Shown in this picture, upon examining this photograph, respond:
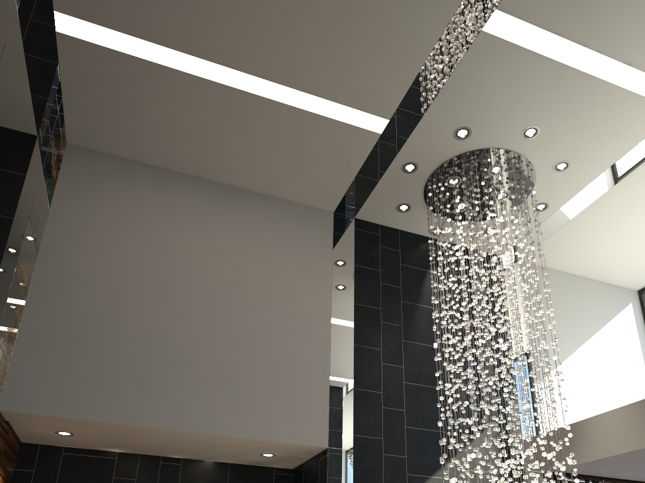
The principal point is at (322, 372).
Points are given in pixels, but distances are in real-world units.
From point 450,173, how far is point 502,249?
187 cm

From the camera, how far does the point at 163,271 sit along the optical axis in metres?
5.97

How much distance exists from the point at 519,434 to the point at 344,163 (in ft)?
11.9

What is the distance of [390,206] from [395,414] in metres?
2.68

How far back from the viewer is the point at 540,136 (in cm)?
582

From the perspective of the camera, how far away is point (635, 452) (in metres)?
5.76

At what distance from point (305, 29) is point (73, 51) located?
217 cm

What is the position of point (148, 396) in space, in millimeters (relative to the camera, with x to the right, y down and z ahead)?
(-1746, 248, 5445)

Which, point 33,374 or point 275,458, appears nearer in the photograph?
point 33,374

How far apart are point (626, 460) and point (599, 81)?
3972 millimetres

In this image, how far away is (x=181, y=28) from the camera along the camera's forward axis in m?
4.79

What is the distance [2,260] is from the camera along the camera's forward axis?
213 inches

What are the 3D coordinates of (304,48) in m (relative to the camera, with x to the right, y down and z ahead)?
(-0.16, -2.95, 4.94)

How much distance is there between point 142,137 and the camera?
598cm

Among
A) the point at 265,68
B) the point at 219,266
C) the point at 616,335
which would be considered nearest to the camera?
the point at 265,68

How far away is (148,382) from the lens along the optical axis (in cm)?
550

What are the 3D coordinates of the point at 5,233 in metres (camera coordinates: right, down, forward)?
(-3.21, -1.40, 5.50)

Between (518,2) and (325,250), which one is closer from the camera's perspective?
(518,2)

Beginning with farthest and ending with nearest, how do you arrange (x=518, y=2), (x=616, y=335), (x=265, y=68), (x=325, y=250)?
1. (x=616, y=335)
2. (x=325, y=250)
3. (x=265, y=68)
4. (x=518, y=2)

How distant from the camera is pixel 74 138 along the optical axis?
6024mm

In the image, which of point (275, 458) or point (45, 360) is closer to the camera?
point (45, 360)

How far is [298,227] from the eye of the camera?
6.81 meters

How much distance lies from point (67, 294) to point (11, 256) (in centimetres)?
66
